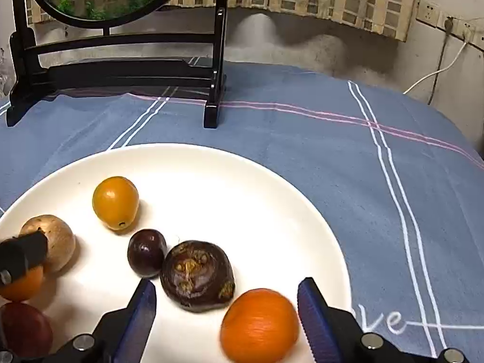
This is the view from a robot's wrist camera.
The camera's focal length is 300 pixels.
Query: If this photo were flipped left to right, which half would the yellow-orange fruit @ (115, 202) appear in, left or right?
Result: right
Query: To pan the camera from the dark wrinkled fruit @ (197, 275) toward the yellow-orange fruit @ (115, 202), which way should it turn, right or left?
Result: left
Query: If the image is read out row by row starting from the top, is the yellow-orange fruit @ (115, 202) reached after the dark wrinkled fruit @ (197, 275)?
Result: no
